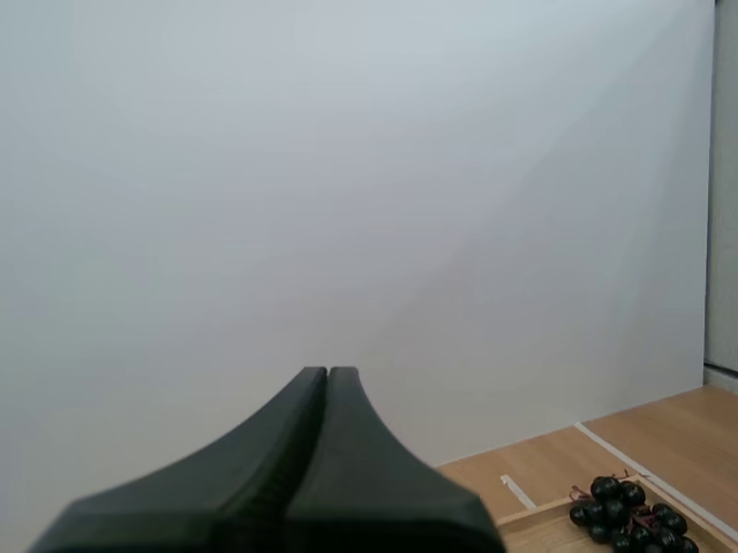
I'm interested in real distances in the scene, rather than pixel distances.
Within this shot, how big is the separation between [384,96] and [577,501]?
1.713ft

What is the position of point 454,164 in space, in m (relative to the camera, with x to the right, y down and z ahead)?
(0.098, -0.141, 0.567)

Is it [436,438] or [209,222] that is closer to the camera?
[209,222]

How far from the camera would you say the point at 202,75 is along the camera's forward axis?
1.542 feet

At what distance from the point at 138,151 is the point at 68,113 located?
7.1 centimetres

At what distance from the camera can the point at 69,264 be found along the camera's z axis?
0.467 m

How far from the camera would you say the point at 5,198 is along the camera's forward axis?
0.441m

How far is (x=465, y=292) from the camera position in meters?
0.605

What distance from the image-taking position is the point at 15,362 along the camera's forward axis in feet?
1.544

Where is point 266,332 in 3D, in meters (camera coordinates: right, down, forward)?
(-0.132, 0.069, 0.539)

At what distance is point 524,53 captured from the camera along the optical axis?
0.567 metres

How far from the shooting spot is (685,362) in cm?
74.7

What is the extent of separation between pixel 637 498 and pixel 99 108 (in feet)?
2.222

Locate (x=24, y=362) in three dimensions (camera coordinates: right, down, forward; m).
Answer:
(-0.375, 0.093, 0.473)

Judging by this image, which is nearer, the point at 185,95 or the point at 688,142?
the point at 185,95

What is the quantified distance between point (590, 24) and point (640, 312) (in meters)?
0.428

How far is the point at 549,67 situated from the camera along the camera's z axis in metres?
0.580

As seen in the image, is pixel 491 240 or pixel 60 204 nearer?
pixel 60 204

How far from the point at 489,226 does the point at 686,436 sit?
1.393 ft

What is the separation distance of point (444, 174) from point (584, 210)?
0.729ft

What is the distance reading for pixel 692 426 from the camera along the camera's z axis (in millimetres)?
662
